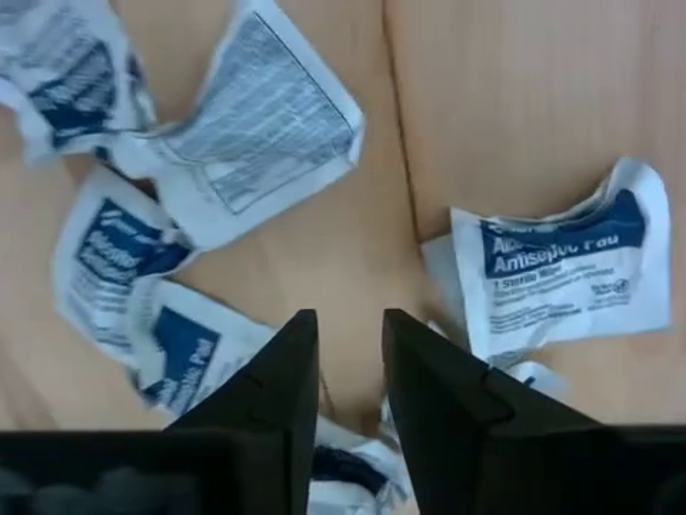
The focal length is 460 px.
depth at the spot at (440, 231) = 12 cm
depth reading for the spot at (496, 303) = 12 cm
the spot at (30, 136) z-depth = 10 cm
